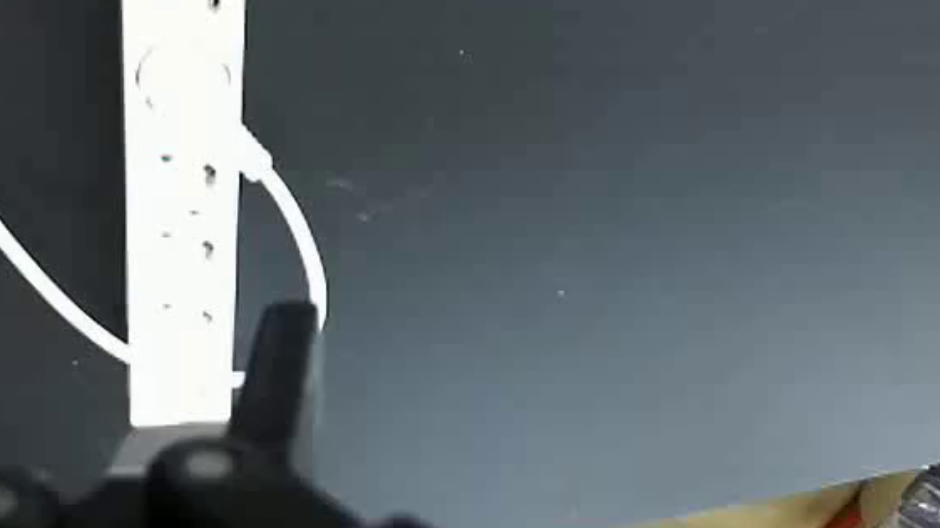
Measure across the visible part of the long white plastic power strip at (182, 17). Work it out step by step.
Physical size ~ 4.9 cm
Opposite edges: (122, 17), (243, 17)
Size in the image = 243 - 122 = 121 px
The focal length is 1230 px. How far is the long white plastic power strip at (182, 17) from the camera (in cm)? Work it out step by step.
Depth = focal length * physical size / size in the image = 1230 * 4.9 / 121 = 49.8 cm
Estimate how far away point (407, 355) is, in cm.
67.5
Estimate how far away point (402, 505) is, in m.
0.739
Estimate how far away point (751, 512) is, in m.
1.971
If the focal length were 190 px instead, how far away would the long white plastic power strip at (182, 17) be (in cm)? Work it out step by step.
Depth = focal length * physical size / size in the image = 190 * 4.9 / 121 = 7.7 cm
